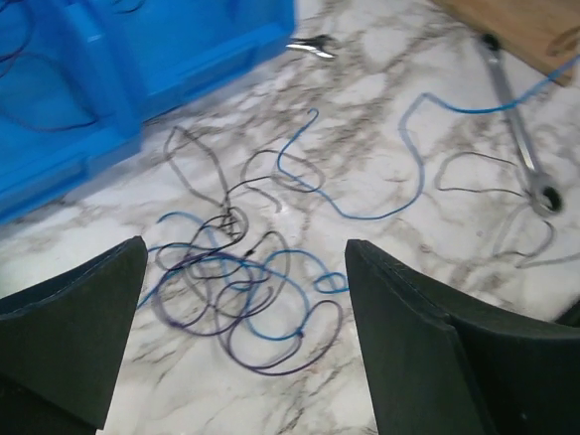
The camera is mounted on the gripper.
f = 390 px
(1) For a person standing where the camera is and facing the same way, which hand, right or left, is nearer to the silver wrench @ (545,199)?
Solution: right
(2) If a robot sorting these two by position mixed up its rule and ordered them right-to-left instead of left-to-right, which comes first, the small wrench @ (314,45) or the silver wrench @ (545,199)?
Solution: the silver wrench
